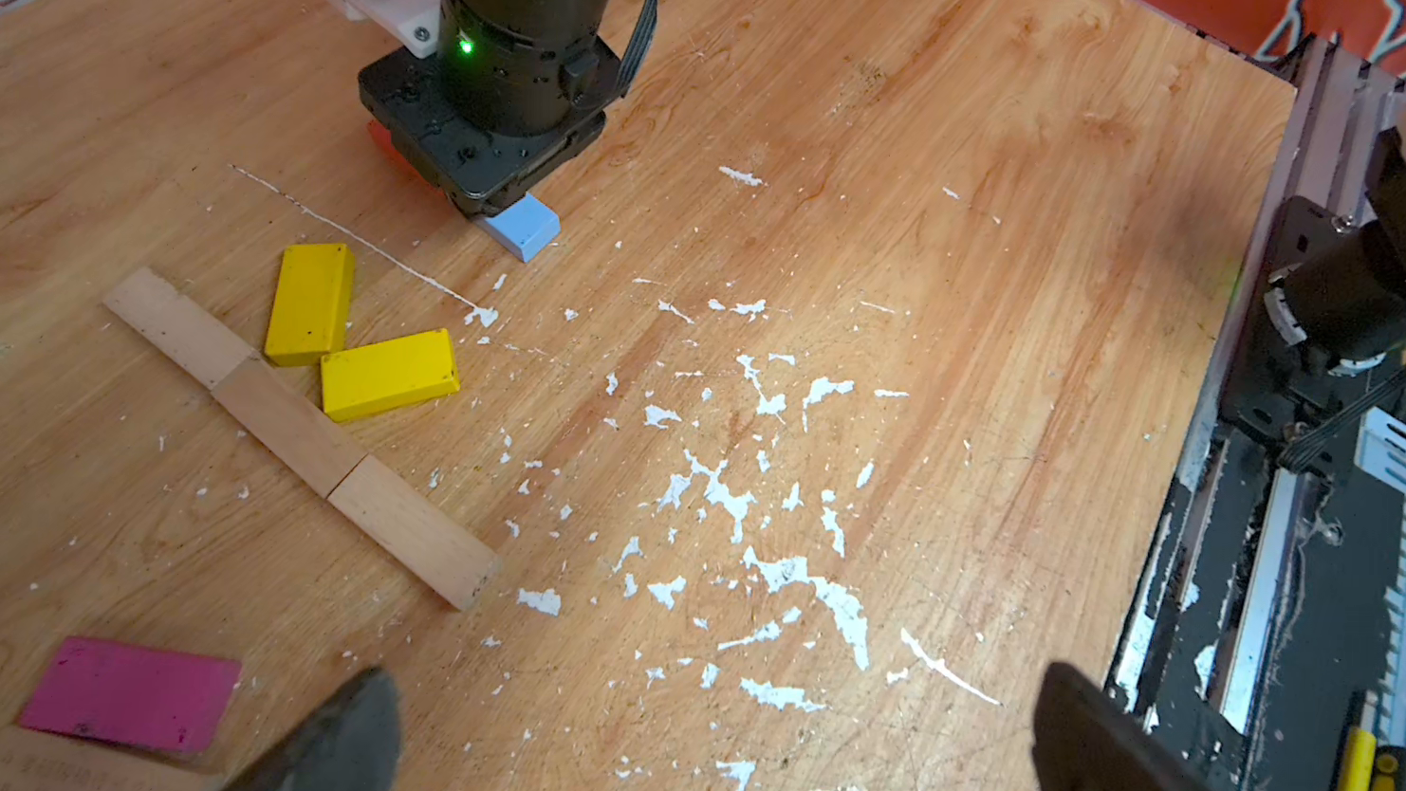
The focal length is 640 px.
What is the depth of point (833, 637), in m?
0.29
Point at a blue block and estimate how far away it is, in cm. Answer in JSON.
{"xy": [526, 226], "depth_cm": 35.1}
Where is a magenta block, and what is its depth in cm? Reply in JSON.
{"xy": [114, 692], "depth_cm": 23.8}
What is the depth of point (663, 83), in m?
0.43
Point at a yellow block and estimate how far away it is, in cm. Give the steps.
Location: (310, 313)
Edge pixels: (301, 364), (320, 245)
Span in pixels = √((320 - 301)² + (364 - 245)²) = 121 px
Physical span ≈ 6.1 cm
Distance from the camera = focal length × physical span / span in pixels = 640 × 6.1 / 121 = 32.3 cm
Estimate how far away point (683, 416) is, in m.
0.33
